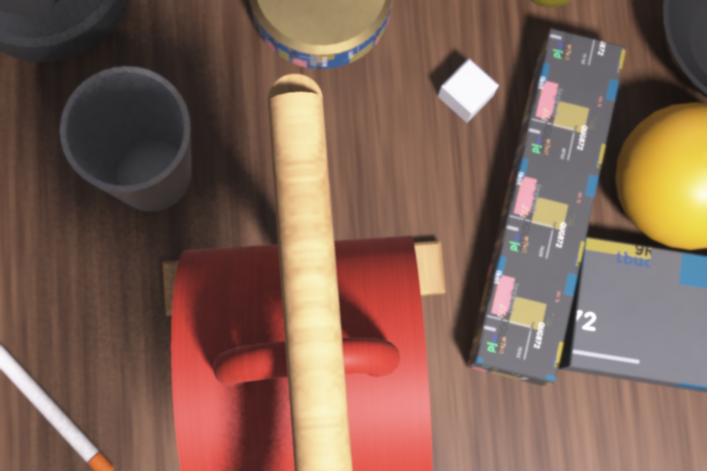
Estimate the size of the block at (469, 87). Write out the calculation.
Real span: about 2.9 cm
Edge pixels: (451, 108), (484, 72)
Span in the image = sqrt((484 - 451)^2 + (108 - 72)^2) = 49 px
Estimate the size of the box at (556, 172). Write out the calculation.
Real span: about 19.9 cm
Edge pixels: (510, 376), (587, 38)
Span in the image = sqrt((587 - 510)^2 + (376 - 38)^2) = 347 px
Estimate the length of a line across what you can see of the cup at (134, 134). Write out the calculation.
Real span: about 7.4 cm
Edge pixels: (70, 98), (191, 166)
Span in the image = sqrt((191 - 70)^2 + (166 - 98)^2) = 139 px
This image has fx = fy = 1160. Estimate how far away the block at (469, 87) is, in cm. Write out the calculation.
Distance from the camera = focal length * real span / span in the image = 1160 * 2.9 / 49 = 68.7 cm
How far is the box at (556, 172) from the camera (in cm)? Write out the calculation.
Distance from the camera = focal length * real span / span in the image = 1160 * 19.9 / 347 = 66.5 cm
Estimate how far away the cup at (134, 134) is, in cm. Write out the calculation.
Distance from the camera = focal length * real span / span in the image = 1160 * 7.4 / 139 = 61.8 cm
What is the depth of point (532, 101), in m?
0.667
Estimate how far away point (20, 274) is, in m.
0.669
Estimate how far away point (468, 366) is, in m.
0.664
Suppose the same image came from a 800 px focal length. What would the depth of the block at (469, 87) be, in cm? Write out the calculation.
Distance from the camera = focal length * real span / span in the image = 800 * 2.9 / 49 = 47.3 cm
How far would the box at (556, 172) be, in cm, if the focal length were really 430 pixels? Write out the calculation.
Distance from the camera = focal length * real span / span in the image = 430 * 19.9 / 347 = 24.7 cm
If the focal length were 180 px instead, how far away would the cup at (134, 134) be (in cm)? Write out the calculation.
Distance from the camera = focal length * real span / span in the image = 180 * 7.4 / 139 = 9.6 cm
